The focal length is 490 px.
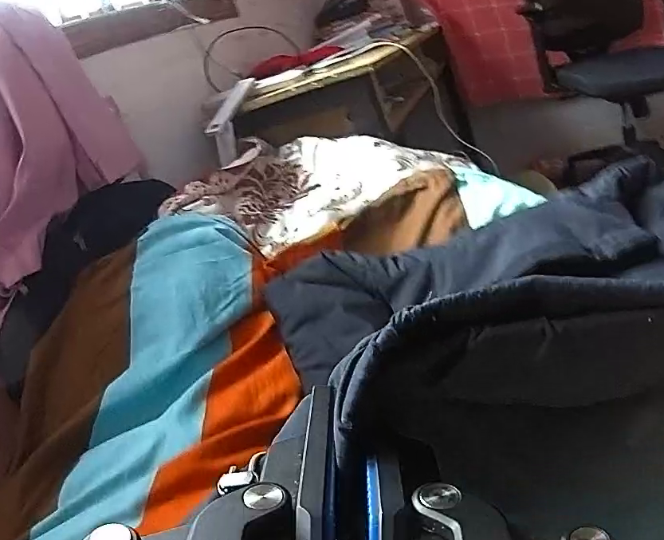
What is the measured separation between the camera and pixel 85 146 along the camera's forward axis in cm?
62.4

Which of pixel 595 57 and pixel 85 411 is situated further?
pixel 595 57

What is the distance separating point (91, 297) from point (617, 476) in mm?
560

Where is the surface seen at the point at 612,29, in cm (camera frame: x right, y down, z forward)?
(95.0, -82.0, 131.5)

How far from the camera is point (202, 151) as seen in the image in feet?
3.196

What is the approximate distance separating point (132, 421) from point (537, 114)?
181.0cm

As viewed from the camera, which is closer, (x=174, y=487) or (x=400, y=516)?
(x=400, y=516)

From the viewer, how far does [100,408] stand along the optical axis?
432 mm

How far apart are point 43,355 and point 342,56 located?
2.581 ft

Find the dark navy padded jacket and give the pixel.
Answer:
[579, 312]

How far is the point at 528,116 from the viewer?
68.83 inches

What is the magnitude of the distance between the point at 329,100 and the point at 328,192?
24.4 cm

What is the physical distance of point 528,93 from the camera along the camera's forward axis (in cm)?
165.0

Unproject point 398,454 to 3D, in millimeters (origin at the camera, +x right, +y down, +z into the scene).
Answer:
(13, 36, 90)

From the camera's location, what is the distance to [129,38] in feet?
2.719

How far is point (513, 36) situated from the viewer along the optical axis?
5.108ft

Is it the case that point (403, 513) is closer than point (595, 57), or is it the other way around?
point (403, 513)

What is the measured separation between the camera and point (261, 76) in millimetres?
1106
